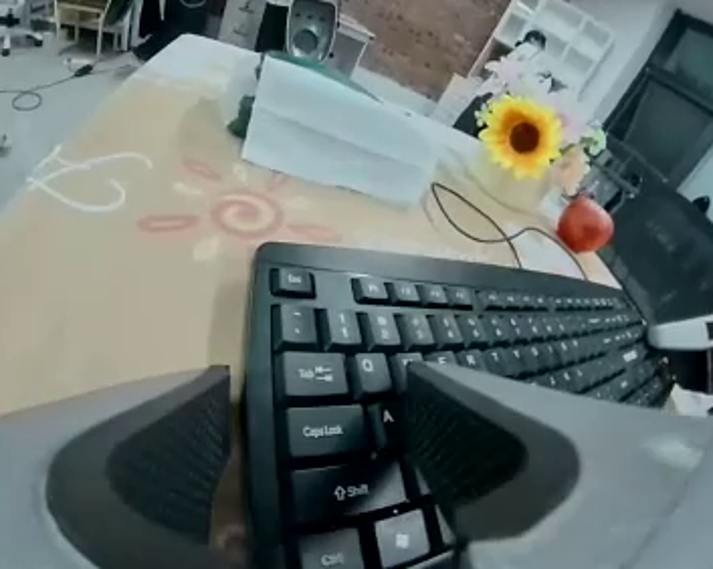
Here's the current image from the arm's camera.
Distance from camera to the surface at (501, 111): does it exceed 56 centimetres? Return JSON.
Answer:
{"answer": false}
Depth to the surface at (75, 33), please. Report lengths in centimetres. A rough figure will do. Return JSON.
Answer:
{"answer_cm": 124}
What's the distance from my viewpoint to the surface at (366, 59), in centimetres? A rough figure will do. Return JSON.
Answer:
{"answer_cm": 253}
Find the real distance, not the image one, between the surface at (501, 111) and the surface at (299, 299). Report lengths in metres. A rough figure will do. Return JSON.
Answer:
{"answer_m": 0.32}
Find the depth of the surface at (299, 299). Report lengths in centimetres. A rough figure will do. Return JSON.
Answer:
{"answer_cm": 14}
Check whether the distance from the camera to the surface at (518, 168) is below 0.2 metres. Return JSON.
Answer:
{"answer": false}
